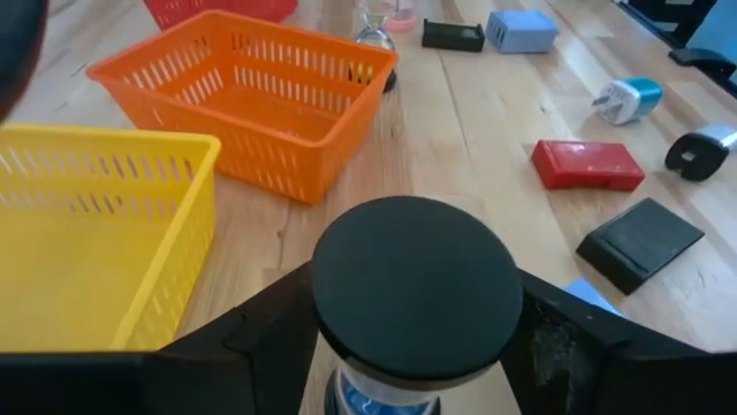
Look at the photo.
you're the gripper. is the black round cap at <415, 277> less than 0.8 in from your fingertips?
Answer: No.
